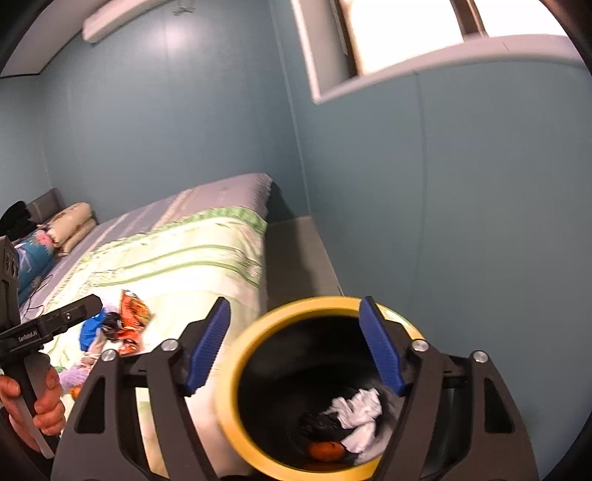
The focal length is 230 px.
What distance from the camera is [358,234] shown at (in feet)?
2.130

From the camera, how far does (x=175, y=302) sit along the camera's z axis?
16.43 inches

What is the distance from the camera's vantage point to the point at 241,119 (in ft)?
4.777

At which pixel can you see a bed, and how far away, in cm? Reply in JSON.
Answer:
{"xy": [222, 207], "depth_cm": 94.1}

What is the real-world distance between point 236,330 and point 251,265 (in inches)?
9.77

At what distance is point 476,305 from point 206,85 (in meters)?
1.848

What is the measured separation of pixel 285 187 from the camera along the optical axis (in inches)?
68.75

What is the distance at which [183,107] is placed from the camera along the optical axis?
1.339m

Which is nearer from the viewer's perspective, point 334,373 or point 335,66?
point 334,373

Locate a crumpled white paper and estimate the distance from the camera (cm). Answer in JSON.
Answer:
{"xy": [361, 411], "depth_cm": 33.1}

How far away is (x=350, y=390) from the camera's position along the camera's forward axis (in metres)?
0.381

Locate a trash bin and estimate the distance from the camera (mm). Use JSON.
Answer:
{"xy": [237, 370], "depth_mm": 258}

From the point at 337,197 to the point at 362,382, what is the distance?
0.625 m

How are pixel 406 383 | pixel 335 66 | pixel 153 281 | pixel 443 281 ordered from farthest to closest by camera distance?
pixel 335 66 → pixel 153 281 → pixel 443 281 → pixel 406 383

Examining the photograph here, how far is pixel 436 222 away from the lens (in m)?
0.258

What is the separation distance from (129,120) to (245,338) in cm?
197.5

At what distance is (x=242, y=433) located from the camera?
17.9cm

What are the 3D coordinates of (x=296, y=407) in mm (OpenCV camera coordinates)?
(2, 319, 351)

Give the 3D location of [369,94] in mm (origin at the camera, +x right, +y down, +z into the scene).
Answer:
(136, -269, 339)

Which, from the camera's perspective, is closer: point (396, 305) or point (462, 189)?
point (462, 189)
